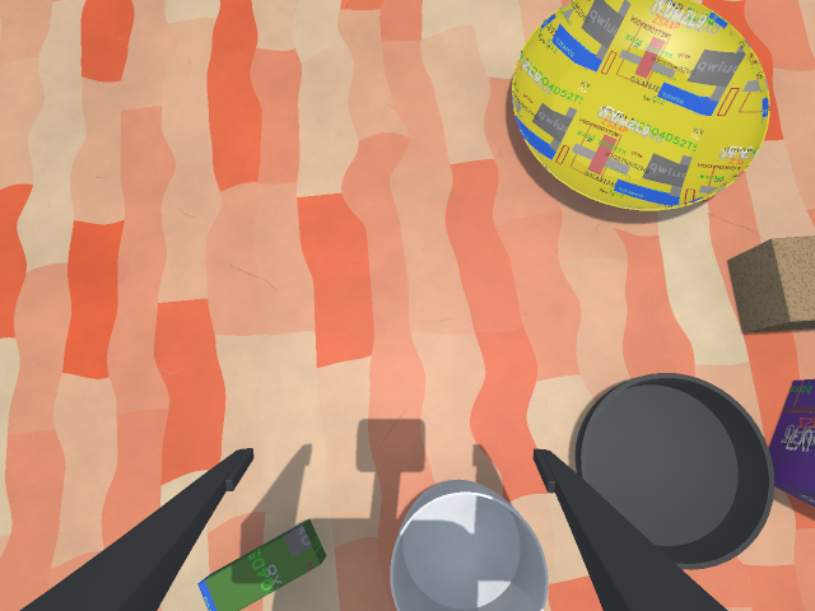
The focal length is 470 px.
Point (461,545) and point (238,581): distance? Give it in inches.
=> 5 in
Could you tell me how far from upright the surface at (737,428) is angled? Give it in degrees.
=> 9°
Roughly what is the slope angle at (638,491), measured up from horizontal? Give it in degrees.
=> 0°
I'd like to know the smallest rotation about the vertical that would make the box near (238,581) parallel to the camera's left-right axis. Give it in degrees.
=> 28°
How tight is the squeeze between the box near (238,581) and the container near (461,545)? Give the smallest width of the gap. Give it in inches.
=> 2 in
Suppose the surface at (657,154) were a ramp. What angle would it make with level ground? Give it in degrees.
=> 0°
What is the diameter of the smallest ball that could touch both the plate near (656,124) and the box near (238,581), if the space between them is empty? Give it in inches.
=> 11 in
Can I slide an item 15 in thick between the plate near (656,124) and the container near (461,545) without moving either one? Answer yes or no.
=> No
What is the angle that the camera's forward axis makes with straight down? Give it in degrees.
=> 12°
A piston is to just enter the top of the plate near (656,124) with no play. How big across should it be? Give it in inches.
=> 7 in
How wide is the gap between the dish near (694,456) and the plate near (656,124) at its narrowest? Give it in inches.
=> 4 in
